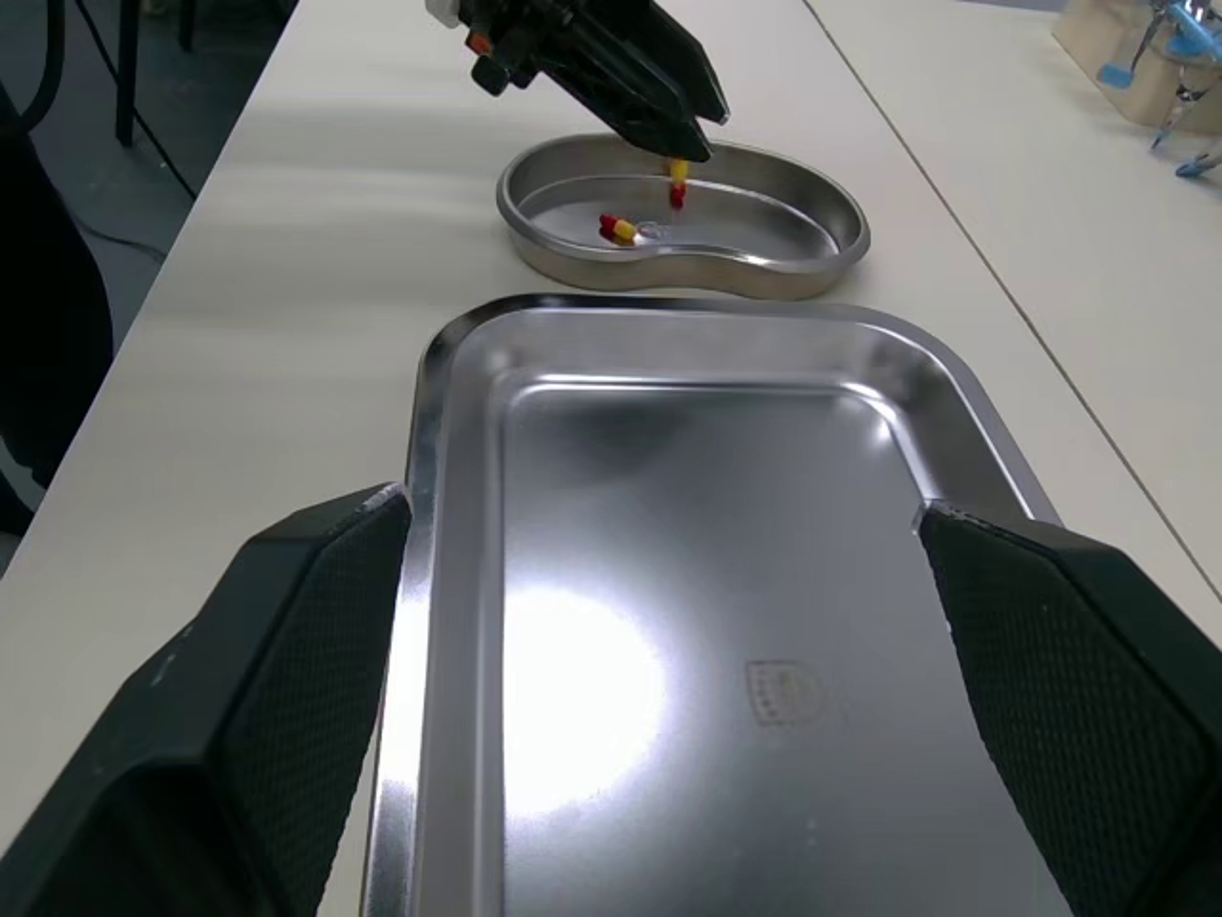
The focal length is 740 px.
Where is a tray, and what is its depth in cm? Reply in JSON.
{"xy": [766, 228], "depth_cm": 38.7}
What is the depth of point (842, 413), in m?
0.305
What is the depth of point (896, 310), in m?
0.348
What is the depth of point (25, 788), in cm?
19.0
